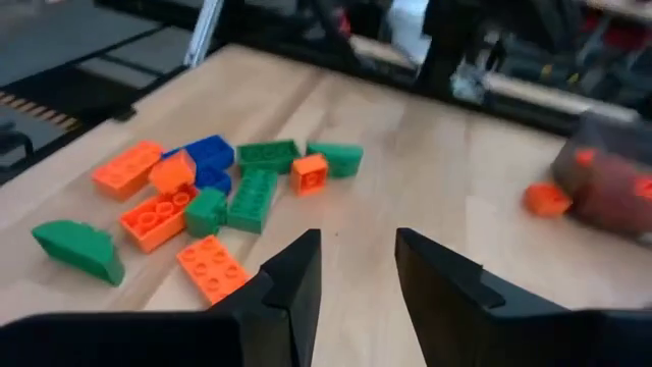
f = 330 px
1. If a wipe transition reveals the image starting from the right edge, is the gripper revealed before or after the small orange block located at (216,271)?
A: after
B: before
B: before
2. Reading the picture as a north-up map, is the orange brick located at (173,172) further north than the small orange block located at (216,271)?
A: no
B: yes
B: yes
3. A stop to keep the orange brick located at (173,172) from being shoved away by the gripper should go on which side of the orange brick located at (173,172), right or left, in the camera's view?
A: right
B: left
B: left
